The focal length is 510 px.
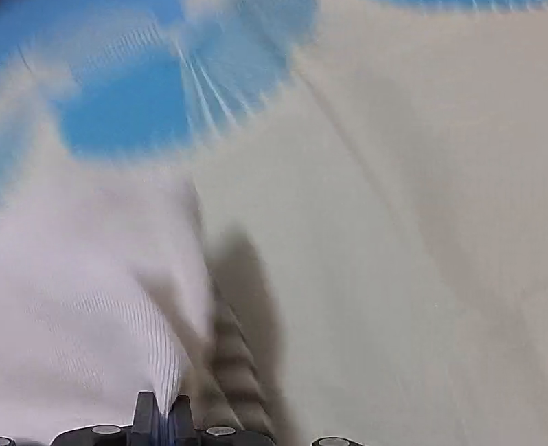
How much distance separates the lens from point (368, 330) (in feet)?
0.770

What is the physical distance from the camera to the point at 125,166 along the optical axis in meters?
0.352

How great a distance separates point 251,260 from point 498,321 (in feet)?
0.433

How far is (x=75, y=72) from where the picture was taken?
0.463 m

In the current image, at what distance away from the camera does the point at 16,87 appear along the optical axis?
49.6cm

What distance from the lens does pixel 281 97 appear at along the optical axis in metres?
0.341

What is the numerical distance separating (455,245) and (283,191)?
10.2 cm

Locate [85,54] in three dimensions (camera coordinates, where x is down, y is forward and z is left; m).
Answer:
(-0.176, 0.479, 0.183)

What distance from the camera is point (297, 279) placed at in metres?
0.260

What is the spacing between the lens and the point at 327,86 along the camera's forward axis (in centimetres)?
33.3

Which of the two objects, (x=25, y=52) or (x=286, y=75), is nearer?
(x=286, y=75)

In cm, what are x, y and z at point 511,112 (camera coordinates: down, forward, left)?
(-6.8, 28.1, -14.5)

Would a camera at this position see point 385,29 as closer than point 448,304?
No

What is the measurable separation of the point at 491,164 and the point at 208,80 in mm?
214

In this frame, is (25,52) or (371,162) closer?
(371,162)

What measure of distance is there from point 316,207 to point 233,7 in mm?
240

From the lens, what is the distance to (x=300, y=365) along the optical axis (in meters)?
0.234

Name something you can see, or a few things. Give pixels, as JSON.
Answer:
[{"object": "garment", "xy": [33, 320]}]
